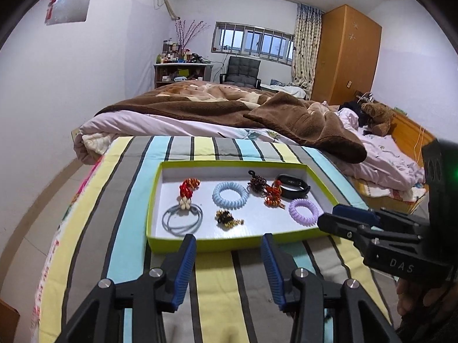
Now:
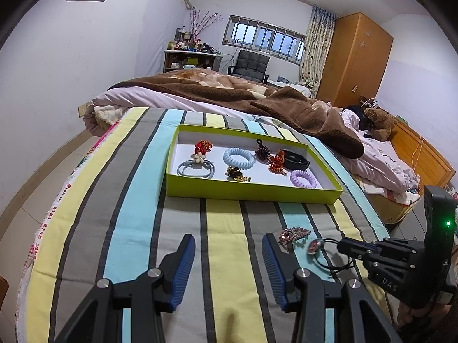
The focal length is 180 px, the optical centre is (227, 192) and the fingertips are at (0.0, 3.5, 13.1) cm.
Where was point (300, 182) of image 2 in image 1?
[300, 215]
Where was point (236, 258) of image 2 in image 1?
[228, 320]
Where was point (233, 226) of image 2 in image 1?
[224, 284]
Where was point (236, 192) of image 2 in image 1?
[227, 245]
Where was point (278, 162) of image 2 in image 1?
[275, 193]
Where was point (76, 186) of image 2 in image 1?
[64, 244]
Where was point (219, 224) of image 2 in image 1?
[209, 284]
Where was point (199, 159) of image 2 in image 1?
[185, 205]
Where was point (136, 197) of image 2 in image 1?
[121, 258]
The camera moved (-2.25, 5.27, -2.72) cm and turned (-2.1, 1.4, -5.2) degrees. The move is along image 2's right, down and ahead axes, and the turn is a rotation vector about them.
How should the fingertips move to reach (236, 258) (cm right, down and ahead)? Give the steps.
Match in image 1: (228, 320)
Lens distortion: too large to triangulate
Depth by eye ≈ 17.6 cm
Right of the camera ≈ 0.9 cm
Down from the camera ≈ 6.9 cm
From the fingertips = (right, down, depth) − fingertips = (0.9, 6.9, 17.6) − (0.0, 3.5, 13.1) = (0.9, 3.4, 4.5) cm
Would closing now pinch that exact spot? no
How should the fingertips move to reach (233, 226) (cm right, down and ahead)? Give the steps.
Match in image 1: (224, 284)
Lens distortion: too large to triangulate
Depth by eye ≈ 20.5 cm
Right of the camera = (x − centre x) × depth / focal length = (233 − 227) × 20.5 / 180 = 0.7 cm
Down from the camera = (y − centre y) × depth / focal length = (226 − 192) × 20.5 / 180 = 3.9 cm
From the fingertips = (right, down, depth) − fingertips = (0.7, 3.9, 20.5) − (0.0, 3.5, 13.1) = (0.7, 0.4, 7.4) cm
Would closing now pinch that exact spot? no
